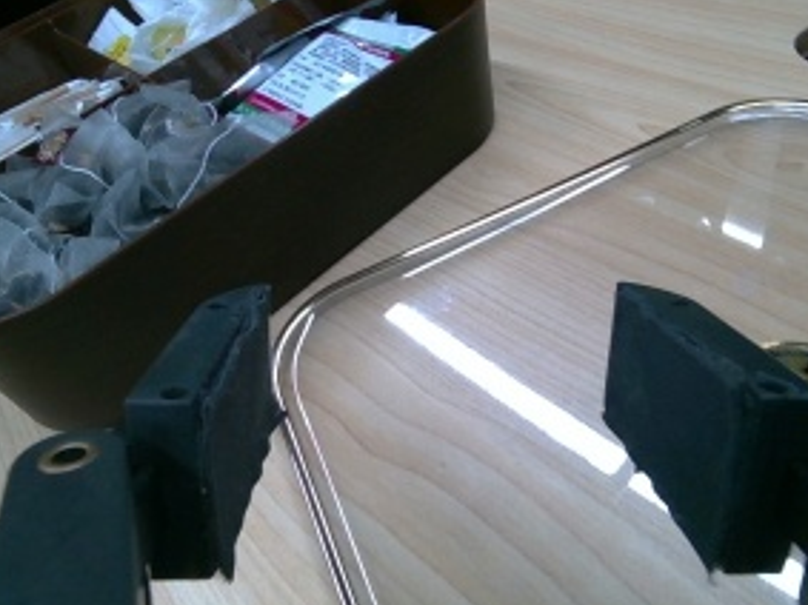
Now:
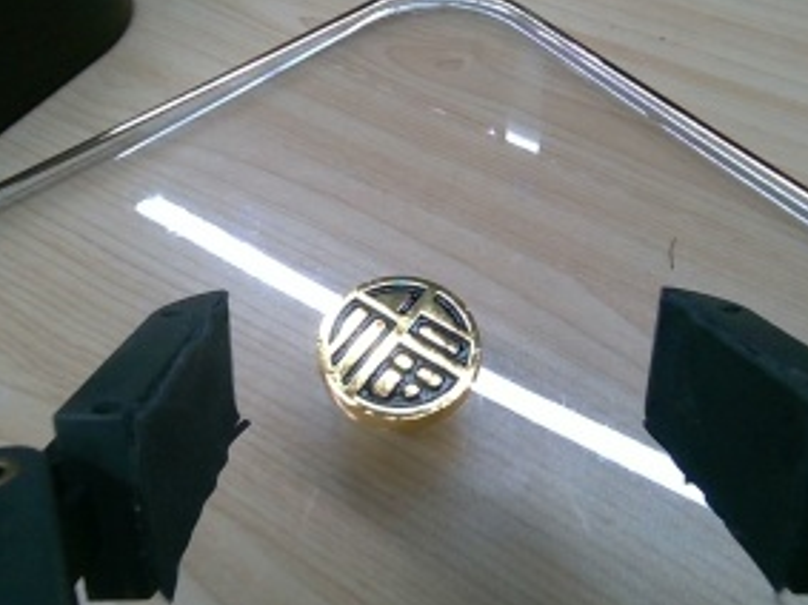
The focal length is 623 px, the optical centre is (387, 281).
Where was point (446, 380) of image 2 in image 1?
out of view
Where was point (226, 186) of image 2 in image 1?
[594, 261]
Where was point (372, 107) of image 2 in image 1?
[717, 201]
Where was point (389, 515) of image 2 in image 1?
hidden
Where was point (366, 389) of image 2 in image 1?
hidden
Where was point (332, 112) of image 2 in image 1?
[680, 205]
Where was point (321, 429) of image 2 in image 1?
hidden
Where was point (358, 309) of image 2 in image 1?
hidden
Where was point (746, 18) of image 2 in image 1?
out of view
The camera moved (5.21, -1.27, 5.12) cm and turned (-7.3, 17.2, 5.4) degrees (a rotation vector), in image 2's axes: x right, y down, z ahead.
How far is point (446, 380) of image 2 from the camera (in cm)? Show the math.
Same point in image 1: out of view, so can't triangulate
Estimated depth ≈ 11.9 cm
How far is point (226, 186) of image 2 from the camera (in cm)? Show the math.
Same point in image 1: (594, 261)
Lens distortion: small
Corrected for the turn = (594, 261) rotated by (7.3, -17.2, -5.4) degrees = (395, 173)
Parallax in x = 395 - 226 = 169 px
Pixels from centre = 395 - 387 = 8 px
Depth = (focal length · move right - pixels from centre · move ahead) / parallax = (623 · 5.21 - 8 · 5.12) / 169 = (3245.83 - 40.96) / 169 = 3204.87 / 169 = 19.0 cm
